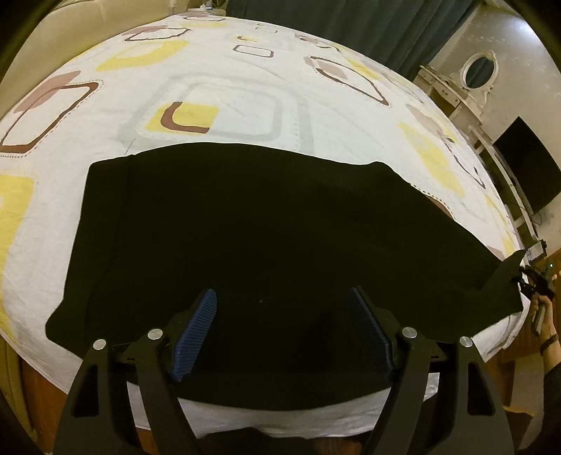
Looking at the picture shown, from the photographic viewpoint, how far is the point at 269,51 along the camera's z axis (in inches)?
17.80

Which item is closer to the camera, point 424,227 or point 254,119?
point 424,227

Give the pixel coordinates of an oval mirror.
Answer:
(479, 70)

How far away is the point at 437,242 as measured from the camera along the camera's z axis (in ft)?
0.687

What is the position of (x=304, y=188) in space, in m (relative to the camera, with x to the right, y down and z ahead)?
(0.019, -0.041, 0.182)

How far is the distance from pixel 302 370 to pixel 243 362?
0.123ft

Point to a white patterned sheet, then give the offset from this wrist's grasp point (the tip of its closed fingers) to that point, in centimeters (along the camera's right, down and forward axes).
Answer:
(228, 88), offset (-8.6, -26.9, 14.9)

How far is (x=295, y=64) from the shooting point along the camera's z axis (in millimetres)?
429

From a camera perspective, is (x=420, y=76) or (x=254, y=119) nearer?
(x=254, y=119)

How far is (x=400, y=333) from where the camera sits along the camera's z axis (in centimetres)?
7.0

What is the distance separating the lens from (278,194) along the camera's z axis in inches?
6.75

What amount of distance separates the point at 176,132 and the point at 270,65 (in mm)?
334

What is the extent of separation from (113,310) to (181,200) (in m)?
0.092

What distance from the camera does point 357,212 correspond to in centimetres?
19.0

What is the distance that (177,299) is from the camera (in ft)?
0.384

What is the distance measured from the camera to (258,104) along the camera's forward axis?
27.3 centimetres

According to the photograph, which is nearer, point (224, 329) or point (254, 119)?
point (224, 329)

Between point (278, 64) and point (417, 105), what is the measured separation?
680 mm

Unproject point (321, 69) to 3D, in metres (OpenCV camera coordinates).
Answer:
(0.107, -0.459, 0.465)

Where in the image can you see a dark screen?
(529, 168)
